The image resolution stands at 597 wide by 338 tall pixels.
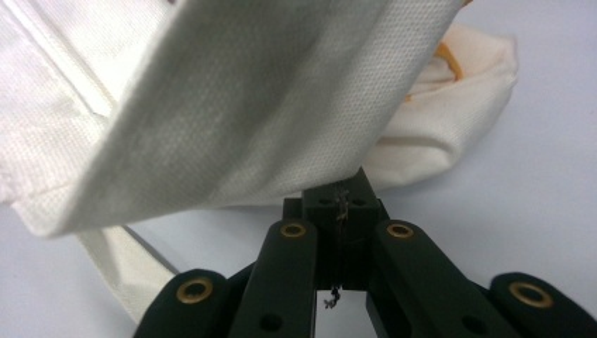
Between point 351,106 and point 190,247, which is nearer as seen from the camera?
point 351,106

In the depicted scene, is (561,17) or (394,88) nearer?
(394,88)

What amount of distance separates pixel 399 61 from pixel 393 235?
0.137 ft

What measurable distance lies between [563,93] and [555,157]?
0.04 metres

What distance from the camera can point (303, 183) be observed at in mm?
88

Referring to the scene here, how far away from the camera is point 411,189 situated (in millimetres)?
148

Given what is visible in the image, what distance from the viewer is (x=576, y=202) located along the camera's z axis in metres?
0.13

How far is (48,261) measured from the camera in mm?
151

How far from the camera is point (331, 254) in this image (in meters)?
0.08

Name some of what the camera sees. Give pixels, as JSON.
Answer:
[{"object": "bag strap", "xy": [247, 106]}]

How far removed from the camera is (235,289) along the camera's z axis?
2.37 inches

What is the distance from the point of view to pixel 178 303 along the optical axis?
53 mm

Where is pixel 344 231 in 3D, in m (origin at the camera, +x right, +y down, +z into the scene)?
(0.012, 0.016, 0.077)

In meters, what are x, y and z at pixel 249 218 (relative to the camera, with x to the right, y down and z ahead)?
(-0.024, 0.025, 0.153)

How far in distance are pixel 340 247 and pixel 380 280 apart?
0.01 meters

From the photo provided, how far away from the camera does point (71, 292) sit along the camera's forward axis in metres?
0.14

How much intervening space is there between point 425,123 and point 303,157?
0.232 feet

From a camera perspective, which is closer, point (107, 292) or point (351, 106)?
point (351, 106)
